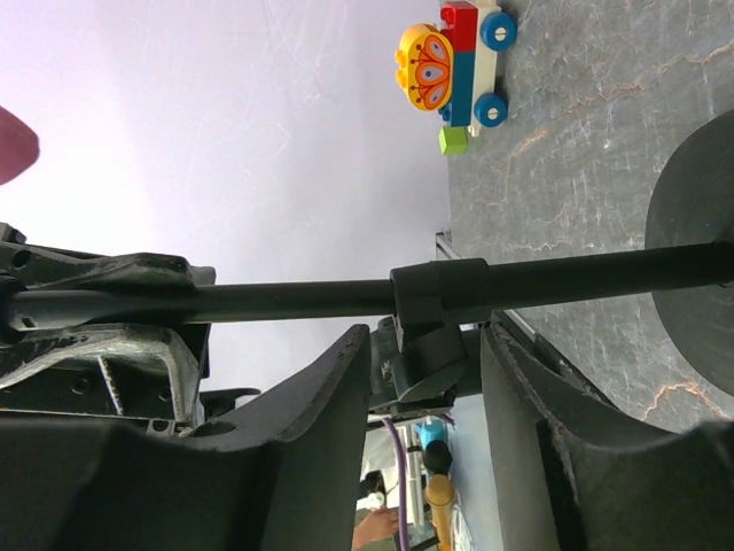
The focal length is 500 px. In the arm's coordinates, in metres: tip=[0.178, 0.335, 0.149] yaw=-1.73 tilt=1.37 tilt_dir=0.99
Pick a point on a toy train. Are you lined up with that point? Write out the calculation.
Toy train: pixel (449, 54)
Spot straight below the gripper: (425, 332)
Gap right in the picture ≈ -0.299 m, ignoring height (the point only appears right of the landing spot because of the viewpoint)
Gap up in the picture ≈ 0.059 m
Picture right, in the arm's axes = (cos(yaw), sin(yaw)) = (cos(-1.73), sin(-1.73)) = (-0.159, -0.987)
Picture up, in the arm's axes = (-sin(yaw), cos(yaw)) = (0.987, -0.159)
Move = gap right × picture right + gap up × picture up = -0.299 × (-0.159, -0.987) + 0.059 × (0.987, -0.159) = (0.106, 0.286) m
Goal = tip + move = (0.178, 0.335) + (0.106, 0.286) = (0.284, 0.621) m
Length of the move = √(0.106² + 0.286²) = 0.305 m
Lined up (within 0.02 m)? 0.305 ≥ 0.02, so no
